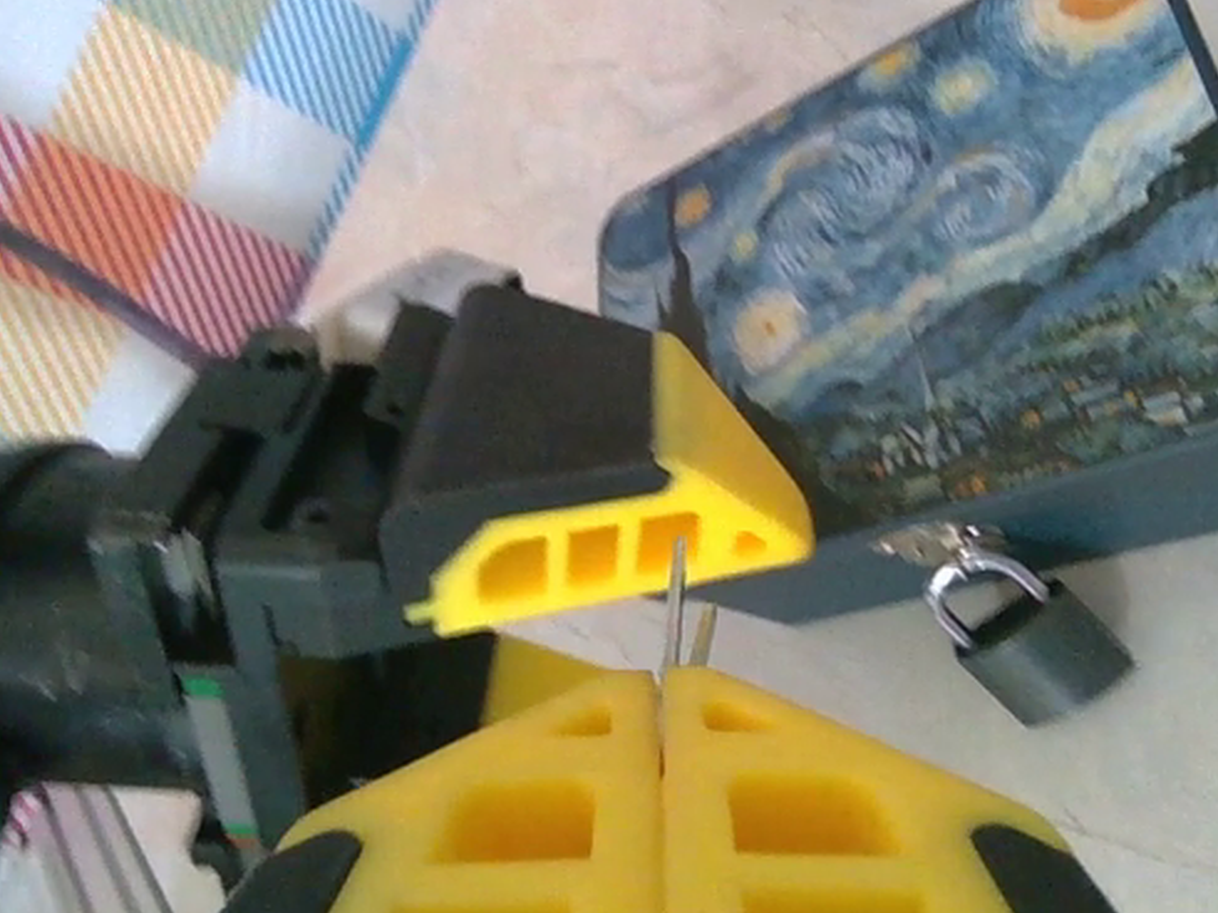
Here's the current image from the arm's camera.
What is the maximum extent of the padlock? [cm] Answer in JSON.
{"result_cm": 5}
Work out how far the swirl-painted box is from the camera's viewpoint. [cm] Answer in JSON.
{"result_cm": 22}
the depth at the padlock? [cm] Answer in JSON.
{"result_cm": 23}
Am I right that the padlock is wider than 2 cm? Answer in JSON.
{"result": true}
